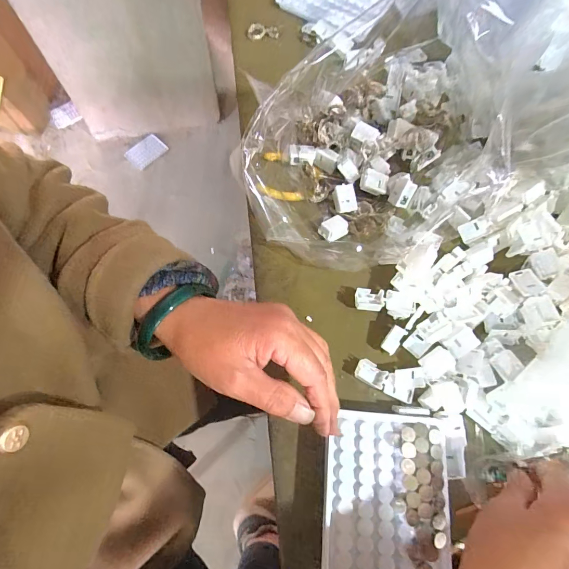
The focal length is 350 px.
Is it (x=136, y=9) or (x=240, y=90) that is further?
(x=136, y=9)

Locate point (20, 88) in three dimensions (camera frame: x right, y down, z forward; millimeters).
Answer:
(-858, -634, 1128)

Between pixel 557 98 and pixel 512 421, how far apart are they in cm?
26.4

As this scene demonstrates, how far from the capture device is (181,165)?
4.361 ft

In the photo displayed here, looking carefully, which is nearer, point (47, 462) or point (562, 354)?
point (47, 462)

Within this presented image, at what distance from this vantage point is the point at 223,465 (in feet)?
2.953

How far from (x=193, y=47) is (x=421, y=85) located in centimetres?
77.5

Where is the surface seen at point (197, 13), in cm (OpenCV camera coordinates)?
(-21.0, -64.4, 85.5)

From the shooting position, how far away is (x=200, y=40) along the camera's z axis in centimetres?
93.0

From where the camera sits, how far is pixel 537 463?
0.280 m

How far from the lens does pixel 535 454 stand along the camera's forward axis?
0.287m

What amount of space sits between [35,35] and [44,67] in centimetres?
28.3

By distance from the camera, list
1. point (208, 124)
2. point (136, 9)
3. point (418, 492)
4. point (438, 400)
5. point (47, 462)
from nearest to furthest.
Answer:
point (47, 462) → point (418, 492) → point (438, 400) → point (136, 9) → point (208, 124)

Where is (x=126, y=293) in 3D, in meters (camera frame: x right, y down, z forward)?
(-0.112, 0.007, 0.242)

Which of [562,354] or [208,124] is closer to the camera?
[562,354]

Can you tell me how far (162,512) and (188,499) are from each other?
3.7cm

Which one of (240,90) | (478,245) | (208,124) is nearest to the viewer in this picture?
(478,245)

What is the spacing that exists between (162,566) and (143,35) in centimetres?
110.4

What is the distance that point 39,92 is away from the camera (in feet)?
3.735

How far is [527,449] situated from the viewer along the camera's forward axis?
295 mm

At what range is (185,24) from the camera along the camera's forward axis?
0.875 m

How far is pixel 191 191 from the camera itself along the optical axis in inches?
54.87

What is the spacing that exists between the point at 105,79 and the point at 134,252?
1022 millimetres
